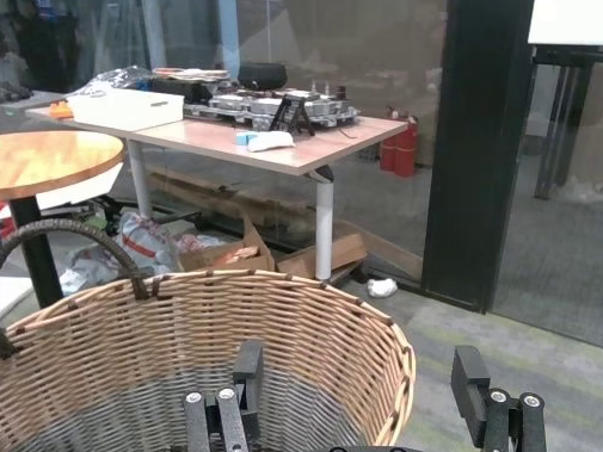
Quick check: how far is the spot at pixel (579,12) from the cluttered desk at pixel (242,137)? -> 3.5 ft
Which is the far one, the cluttered desk at pixel (242,137) or the basket at pixel (242,315)? -> The cluttered desk
is the spot at pixel (594,97) nearer to camera compared to the spot at pixel (143,227)
(Y/N) -> Y
What's the range from the camera to the round table at pixel (17,160)? -> 4.3 ft
What's the extra depth of the spot at pixel (414,239) beyond the spot at pixel (579,12)? -> 2.1 ft
Report the depth value at the spot at pixel (143,104). -> 5.5 ft
Tell me: the spot at pixel (23,203) or the spot at pixel (202,310), which is nearer the camera? -> The spot at pixel (202,310)
How far is the round table at pixel (17,160) to the basket at pixel (242,315)? -> 3.7 ft
